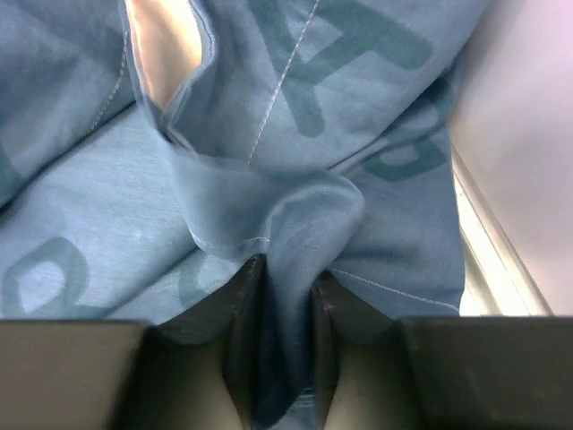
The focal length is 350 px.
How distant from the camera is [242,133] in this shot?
15.0cm

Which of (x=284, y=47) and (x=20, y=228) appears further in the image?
(x=20, y=228)

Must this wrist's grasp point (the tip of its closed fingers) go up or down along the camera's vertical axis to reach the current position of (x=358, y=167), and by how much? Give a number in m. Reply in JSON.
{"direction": "up", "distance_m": 0.041}

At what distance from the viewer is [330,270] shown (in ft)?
0.451

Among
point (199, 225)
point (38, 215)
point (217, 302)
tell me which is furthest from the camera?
point (38, 215)

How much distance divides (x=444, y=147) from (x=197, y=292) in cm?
13.1

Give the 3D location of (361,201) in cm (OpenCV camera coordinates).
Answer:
(2.9, -0.5, 13.1)

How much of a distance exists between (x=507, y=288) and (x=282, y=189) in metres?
0.118

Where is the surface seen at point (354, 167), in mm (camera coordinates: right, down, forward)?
(31, -20, 155)

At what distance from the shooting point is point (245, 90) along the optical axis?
0.488 feet

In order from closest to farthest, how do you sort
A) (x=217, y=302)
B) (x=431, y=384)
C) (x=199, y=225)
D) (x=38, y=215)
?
1. (x=431, y=384)
2. (x=217, y=302)
3. (x=199, y=225)
4. (x=38, y=215)

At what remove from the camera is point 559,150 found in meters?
0.124

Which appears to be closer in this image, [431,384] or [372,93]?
[431,384]

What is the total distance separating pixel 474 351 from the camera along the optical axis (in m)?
0.031

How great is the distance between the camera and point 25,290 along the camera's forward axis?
154 mm

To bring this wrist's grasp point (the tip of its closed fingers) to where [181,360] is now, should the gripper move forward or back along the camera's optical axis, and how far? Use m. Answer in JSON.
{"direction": "back", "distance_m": 0.107}

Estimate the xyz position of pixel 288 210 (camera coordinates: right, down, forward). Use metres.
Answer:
(0.002, -0.001, 0.133)

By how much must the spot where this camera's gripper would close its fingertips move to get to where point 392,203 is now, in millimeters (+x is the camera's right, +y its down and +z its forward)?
(47, -25, 1)

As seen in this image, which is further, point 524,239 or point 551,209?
point 524,239

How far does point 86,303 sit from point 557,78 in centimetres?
19.6

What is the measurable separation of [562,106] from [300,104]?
9.1 centimetres

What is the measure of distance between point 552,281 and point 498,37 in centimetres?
10.9

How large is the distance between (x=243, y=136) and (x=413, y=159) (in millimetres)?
78

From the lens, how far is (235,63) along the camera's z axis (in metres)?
0.147

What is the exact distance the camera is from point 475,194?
0.178m

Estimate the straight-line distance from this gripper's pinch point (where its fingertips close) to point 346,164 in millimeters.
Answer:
50

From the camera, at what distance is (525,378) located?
30mm
